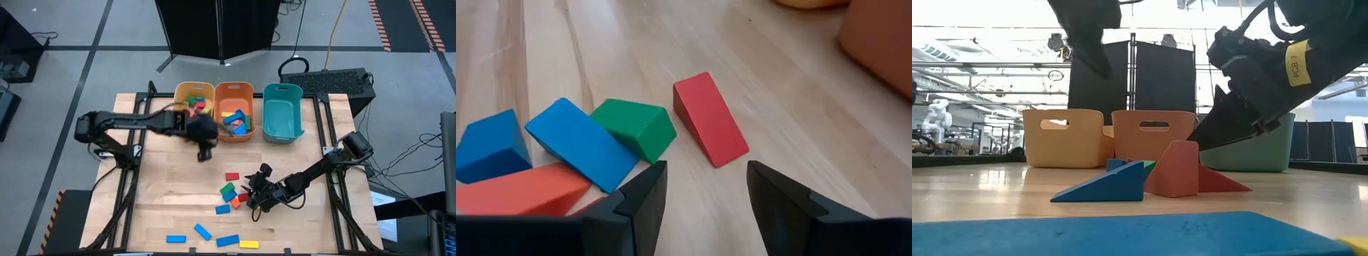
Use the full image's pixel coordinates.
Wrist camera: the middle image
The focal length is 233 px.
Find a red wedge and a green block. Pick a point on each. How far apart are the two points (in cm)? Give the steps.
Red wedge: at (709, 117), depth ≈ 15.9 cm
Green block: at (635, 128), depth ≈ 14.3 cm
Difference in the image plane ≈ 4.8 cm
Depth difference = 15.9 - 14.3 = 1.6 cm
Distance = √(difference in the image plane² + depth difference²) = √(4.8² + 1.6²) = 5.1 cm
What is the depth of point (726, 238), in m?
0.13
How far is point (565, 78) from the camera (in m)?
0.20
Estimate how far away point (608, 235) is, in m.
0.05
